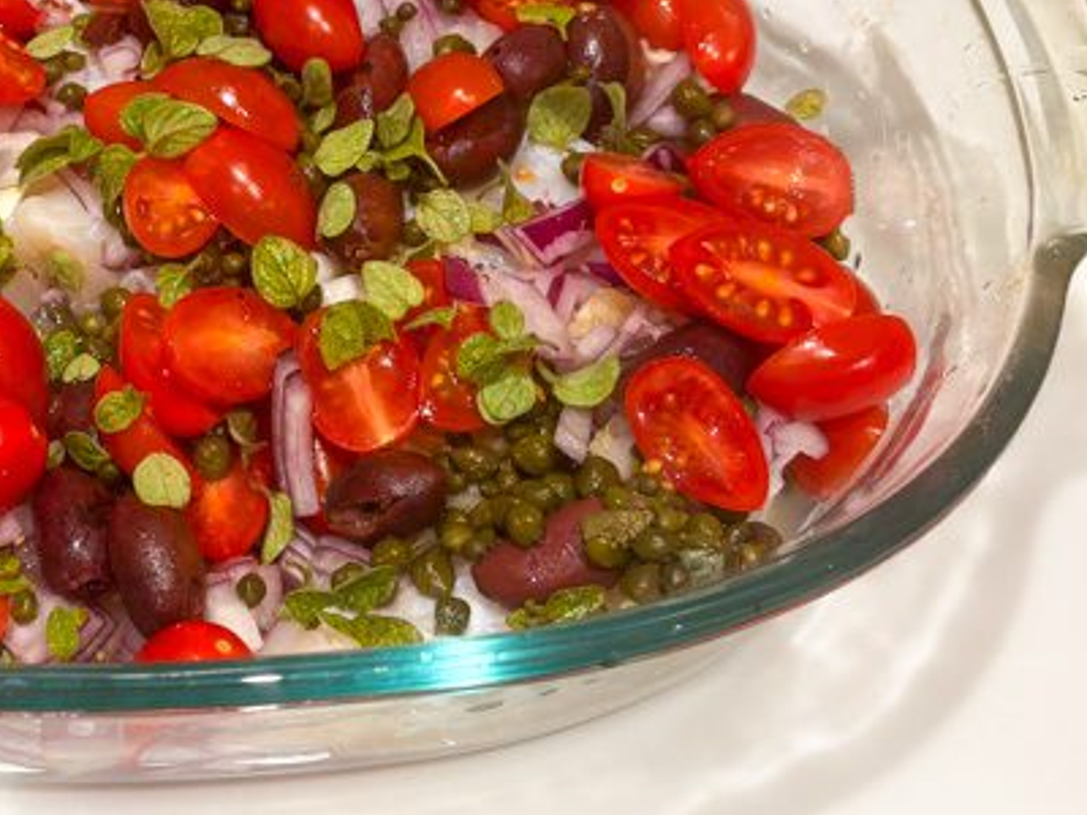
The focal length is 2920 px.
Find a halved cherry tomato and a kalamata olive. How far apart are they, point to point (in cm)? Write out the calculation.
Halved cherry tomato: pixel (762, 281), depth ≈ 50.1 cm
Kalamata olive: pixel (542, 560), depth ≈ 48.1 cm
Difference across the image ≈ 6.0 cm
Depth difference = 50.1 − 48.1 = 2.0 cm
Straight-line distance = √(difference across the image² + depth difference²) = √(6.0² + 2.0²) = 6.3 cm
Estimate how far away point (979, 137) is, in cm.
52.0
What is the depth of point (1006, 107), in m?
0.507
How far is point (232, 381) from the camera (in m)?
0.496
